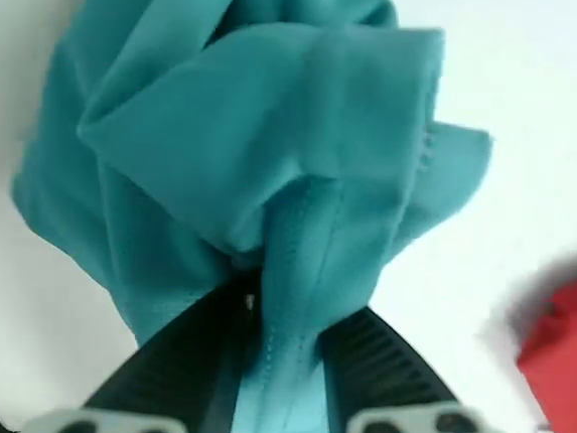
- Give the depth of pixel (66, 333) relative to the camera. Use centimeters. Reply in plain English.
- Estimated at 23.5 cm.
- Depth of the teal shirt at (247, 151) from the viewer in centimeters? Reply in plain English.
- It's about 10.7 cm away.
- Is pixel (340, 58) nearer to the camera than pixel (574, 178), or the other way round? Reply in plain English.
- pixel (340, 58)
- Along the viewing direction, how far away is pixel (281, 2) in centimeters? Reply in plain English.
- Close to 13.8 cm.
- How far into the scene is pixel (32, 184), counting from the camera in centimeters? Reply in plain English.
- It's roughly 17.1 cm from the lens.
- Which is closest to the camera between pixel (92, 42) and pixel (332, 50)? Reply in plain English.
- Going with pixel (332, 50).
